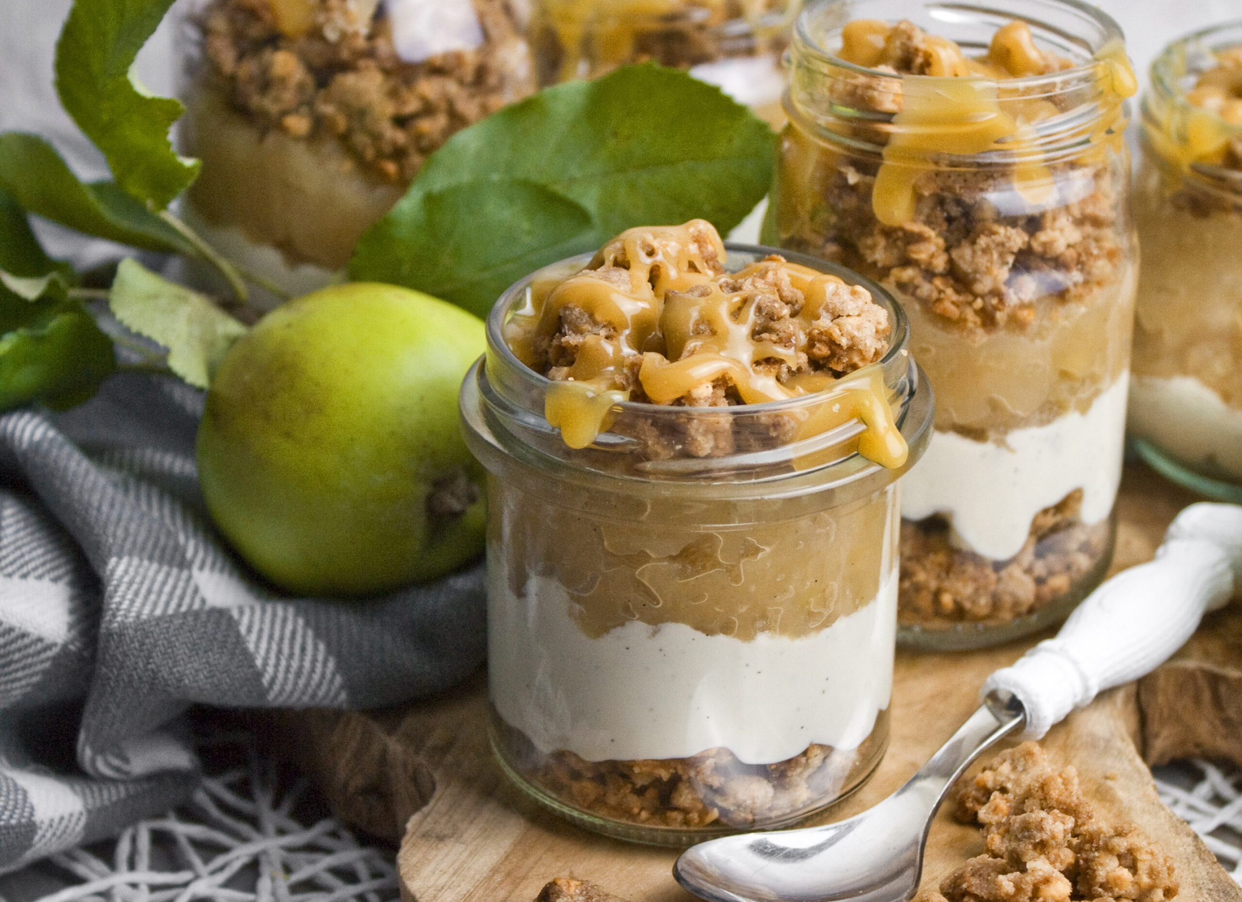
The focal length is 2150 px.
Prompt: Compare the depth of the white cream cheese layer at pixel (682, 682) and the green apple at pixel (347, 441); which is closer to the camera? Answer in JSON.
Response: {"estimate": "white cream cheese layer"}

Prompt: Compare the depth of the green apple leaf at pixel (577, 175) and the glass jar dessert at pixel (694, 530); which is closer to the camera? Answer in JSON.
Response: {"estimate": "glass jar dessert"}

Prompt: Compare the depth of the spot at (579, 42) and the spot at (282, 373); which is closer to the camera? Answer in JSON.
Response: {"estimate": "spot at (282, 373)"}

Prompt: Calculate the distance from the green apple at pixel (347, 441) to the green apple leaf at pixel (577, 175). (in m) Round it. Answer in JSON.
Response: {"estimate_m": 0.08}

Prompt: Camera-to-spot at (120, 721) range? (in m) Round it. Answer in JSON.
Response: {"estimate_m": 0.42}

